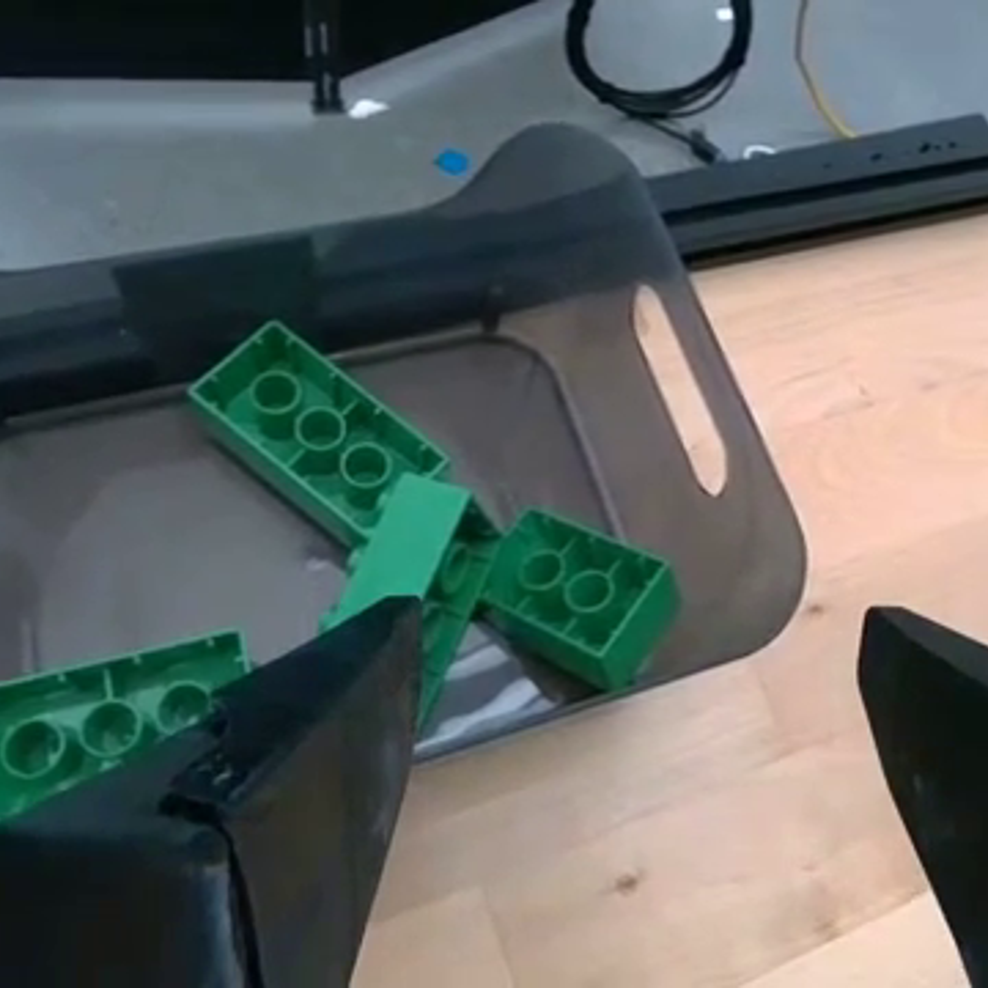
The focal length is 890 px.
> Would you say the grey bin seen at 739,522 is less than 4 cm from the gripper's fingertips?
No.
